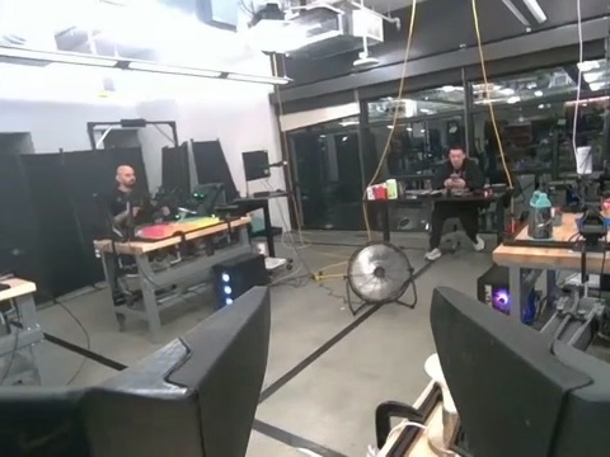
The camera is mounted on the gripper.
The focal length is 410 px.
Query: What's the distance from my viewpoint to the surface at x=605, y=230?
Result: Around 1.70 m
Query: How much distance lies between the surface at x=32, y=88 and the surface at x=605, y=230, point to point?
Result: Around 5.17 m
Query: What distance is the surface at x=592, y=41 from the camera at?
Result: Around 4.20 m
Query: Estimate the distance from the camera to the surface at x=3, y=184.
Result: Around 3.97 m
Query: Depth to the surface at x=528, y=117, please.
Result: Around 4.54 m
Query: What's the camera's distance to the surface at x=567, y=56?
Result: Around 4.37 m
